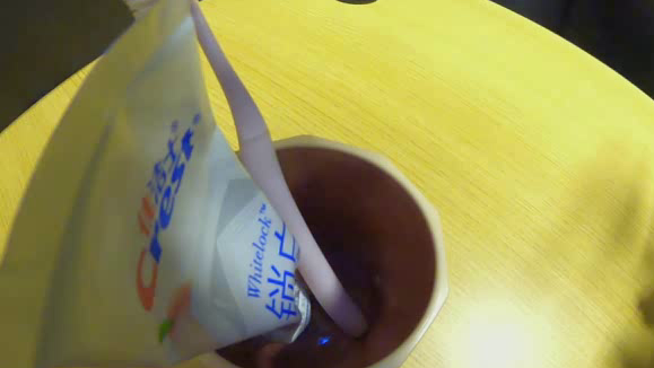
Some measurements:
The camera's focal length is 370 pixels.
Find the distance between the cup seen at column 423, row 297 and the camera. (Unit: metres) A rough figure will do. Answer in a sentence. The z-distance from the camera to the cup seen at column 423, row 297 is 0.08 metres.
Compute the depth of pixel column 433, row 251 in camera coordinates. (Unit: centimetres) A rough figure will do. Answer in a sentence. From where the picture was taken, pixel column 433, row 251 is about 8 centimetres away.
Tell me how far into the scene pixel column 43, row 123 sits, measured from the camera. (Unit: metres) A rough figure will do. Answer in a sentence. Pixel column 43, row 123 appears at a camera distance of 0.24 metres.
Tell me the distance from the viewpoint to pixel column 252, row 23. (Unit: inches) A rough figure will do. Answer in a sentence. Pixel column 252, row 23 has a depth from the camera of 12 inches.
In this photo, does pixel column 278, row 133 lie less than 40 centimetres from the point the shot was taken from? yes
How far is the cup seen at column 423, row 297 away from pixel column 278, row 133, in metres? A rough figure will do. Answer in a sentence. Taking depth into account, the cup seen at column 423, row 297 and pixel column 278, row 133 are 0.18 metres apart.
